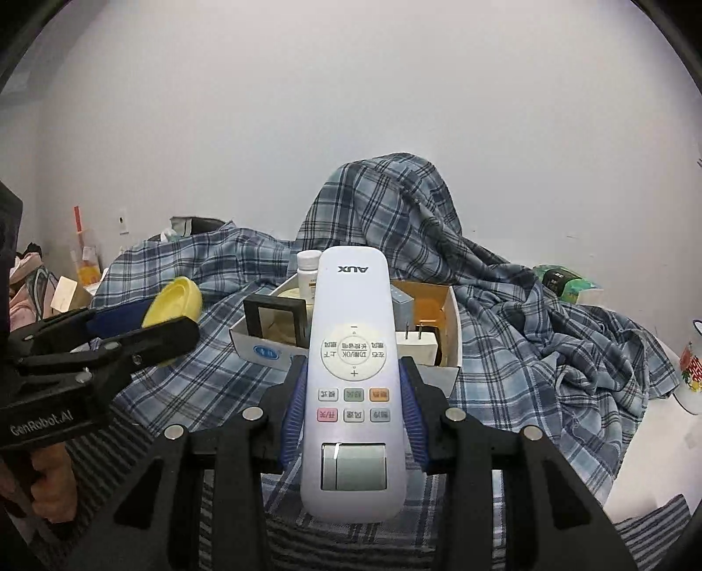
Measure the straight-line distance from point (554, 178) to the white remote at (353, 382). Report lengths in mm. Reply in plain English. I get 610 millimeters.
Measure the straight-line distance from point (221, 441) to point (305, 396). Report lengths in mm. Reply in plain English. I get 46 millimeters.
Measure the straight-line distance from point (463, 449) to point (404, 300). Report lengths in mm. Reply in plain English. I get 226 millimeters.
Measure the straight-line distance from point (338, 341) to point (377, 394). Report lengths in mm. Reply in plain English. I get 31 millimeters.
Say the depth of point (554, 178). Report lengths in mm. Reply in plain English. Close to 418 millimeters.
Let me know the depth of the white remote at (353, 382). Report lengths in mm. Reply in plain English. Roughly 108 millimeters.
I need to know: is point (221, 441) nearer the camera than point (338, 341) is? Yes.
